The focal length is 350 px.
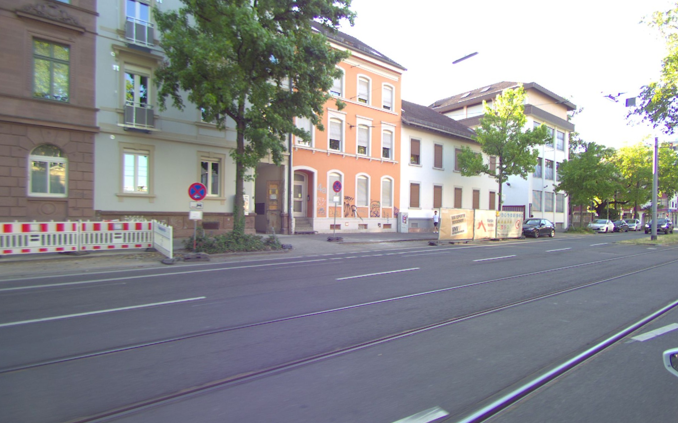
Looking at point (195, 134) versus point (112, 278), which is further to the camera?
point (195, 134)

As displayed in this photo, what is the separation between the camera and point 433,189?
93.3 ft

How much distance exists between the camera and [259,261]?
10991 millimetres

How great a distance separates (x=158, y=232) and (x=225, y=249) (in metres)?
2.29

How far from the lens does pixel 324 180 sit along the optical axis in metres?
21.7

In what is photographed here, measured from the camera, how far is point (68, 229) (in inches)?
447

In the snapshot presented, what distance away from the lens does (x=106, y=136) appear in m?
14.8

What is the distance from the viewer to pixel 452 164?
29.9m

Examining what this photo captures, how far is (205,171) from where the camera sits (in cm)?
2177

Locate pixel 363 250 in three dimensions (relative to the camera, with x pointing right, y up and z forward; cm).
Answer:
(102, -154, 1442)

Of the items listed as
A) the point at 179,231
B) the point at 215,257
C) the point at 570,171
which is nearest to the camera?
the point at 215,257

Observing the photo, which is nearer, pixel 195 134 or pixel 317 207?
pixel 195 134

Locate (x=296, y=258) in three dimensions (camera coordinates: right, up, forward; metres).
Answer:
(-1.39, -1.49, 11.56)

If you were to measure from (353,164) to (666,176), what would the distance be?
159 feet

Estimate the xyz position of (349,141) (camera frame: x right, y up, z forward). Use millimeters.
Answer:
(716, 4437, 22962)

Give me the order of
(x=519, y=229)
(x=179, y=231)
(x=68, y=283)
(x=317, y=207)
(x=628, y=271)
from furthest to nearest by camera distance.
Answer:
1. (x=519, y=229)
2. (x=317, y=207)
3. (x=179, y=231)
4. (x=628, y=271)
5. (x=68, y=283)

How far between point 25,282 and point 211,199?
10.1 meters

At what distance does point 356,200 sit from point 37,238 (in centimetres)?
1636

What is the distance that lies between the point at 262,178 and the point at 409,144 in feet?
37.7

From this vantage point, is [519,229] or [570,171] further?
[570,171]

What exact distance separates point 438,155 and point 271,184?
49.7 feet

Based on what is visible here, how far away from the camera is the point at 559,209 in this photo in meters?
44.7

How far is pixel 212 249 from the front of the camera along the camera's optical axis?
1237 cm
